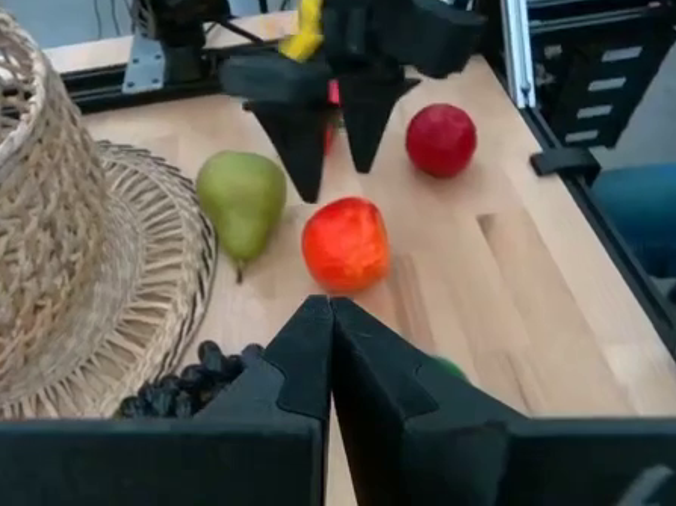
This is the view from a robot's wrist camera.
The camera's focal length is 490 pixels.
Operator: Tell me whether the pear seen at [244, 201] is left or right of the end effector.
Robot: Left
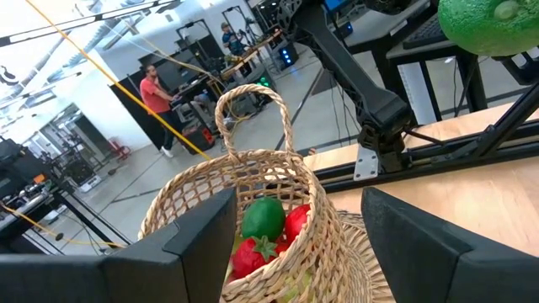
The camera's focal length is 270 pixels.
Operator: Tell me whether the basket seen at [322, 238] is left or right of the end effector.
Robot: Right
